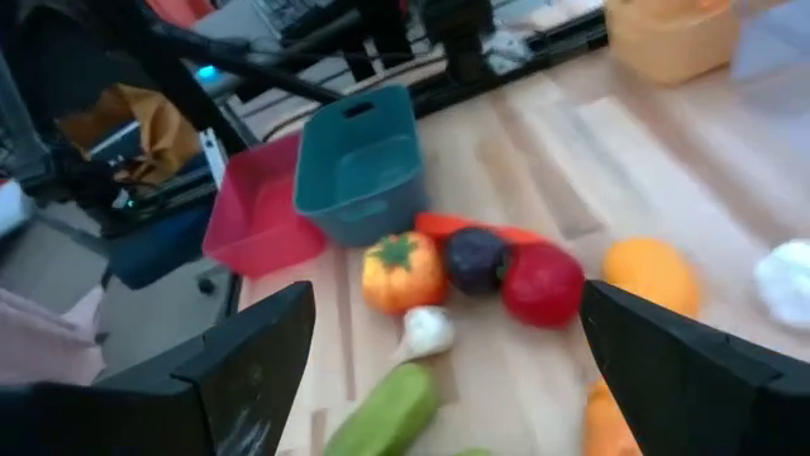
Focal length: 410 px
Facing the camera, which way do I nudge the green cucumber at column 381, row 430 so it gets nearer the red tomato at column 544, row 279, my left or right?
left

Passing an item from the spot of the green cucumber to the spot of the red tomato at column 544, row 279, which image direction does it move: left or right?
right

